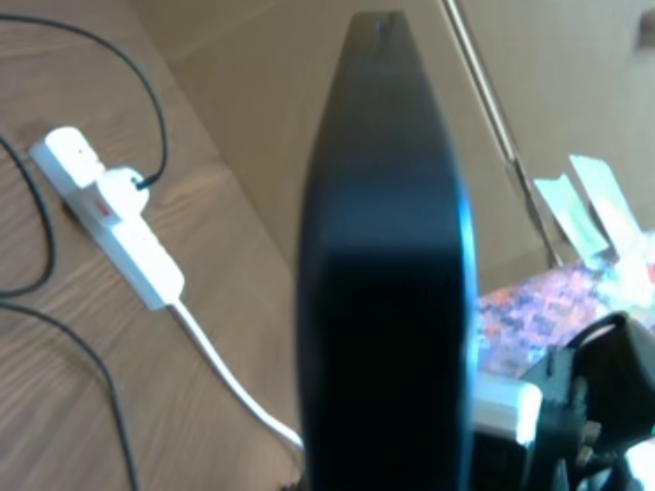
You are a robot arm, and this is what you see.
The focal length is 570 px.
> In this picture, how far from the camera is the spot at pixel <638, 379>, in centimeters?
25.6
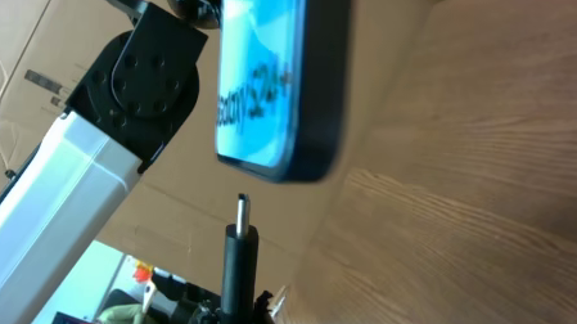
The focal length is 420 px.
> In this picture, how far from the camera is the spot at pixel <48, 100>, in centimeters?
75.9
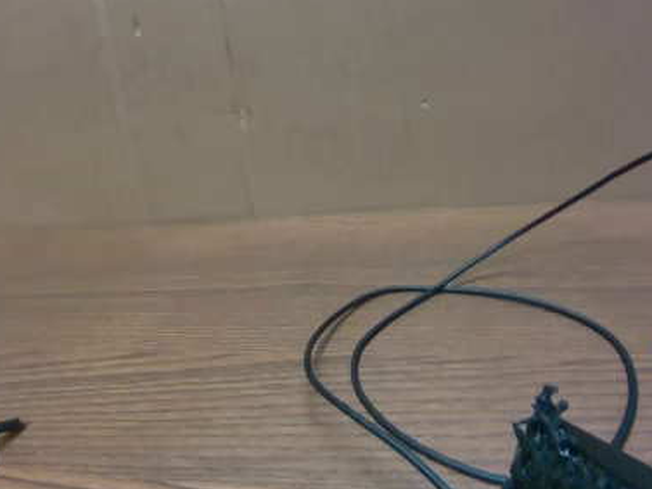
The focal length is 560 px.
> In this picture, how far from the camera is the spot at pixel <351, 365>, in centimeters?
39.6
